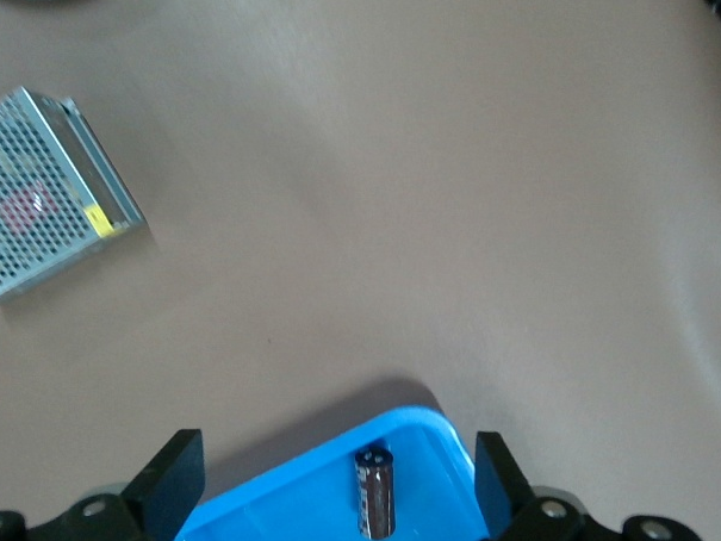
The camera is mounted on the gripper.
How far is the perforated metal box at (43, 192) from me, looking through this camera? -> 29.4 centimetres
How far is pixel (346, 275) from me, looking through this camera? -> 34.2 centimetres
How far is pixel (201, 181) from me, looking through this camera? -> 33.2 centimetres
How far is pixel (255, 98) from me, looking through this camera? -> 32.4 centimetres
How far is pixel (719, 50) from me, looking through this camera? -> 32.3 centimetres
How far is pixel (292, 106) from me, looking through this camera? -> 32.6 centimetres
